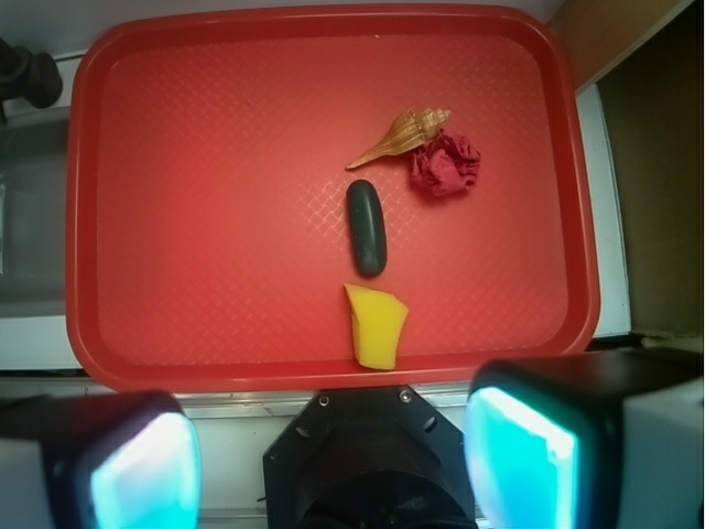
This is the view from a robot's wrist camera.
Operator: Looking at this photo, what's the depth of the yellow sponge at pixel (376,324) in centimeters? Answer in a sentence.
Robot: It's about 24.6cm away.
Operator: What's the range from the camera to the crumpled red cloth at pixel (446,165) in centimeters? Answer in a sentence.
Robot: I'd say 24.7cm.
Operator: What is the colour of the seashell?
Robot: The seashell is golden brown.
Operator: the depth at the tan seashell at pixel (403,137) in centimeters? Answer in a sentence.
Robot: Its depth is about 25.7cm.
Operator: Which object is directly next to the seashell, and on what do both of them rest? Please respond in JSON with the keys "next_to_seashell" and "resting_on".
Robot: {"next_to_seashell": "crumpled red item", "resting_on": "tray"}
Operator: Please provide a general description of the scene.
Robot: The photo looks down on a tray with a raised rim, which holds a few small, separate objects, including a spiral seashell and a smooth, elongated item. Parts of a black gripper are visible at the bottom edge, with bright bluish light showing on its two sides. Much of the tray's surface is empty.
